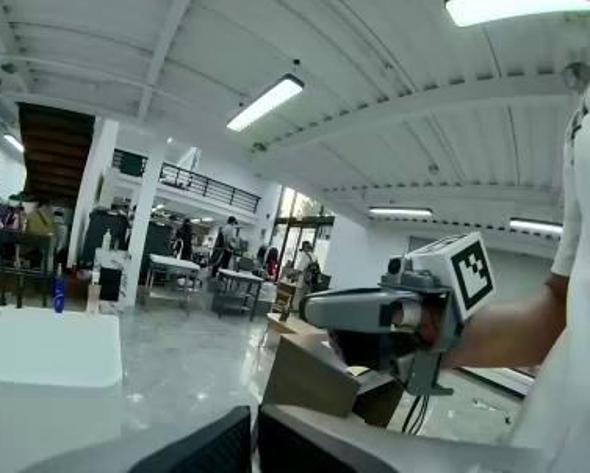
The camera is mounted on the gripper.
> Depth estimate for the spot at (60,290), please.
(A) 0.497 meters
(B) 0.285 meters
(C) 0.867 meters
(C) 0.867 meters
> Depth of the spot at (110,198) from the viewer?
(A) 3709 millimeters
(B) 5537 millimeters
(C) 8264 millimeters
(A) 3709 millimeters
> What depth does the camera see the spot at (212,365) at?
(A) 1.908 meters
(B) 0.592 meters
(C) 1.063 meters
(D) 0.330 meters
(A) 1.908 meters
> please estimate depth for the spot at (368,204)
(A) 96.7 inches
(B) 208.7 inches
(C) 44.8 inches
(B) 208.7 inches
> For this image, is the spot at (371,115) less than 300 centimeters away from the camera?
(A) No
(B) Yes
(B) Yes
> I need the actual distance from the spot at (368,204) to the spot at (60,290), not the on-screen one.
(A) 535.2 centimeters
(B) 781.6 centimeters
(A) 535.2 centimeters
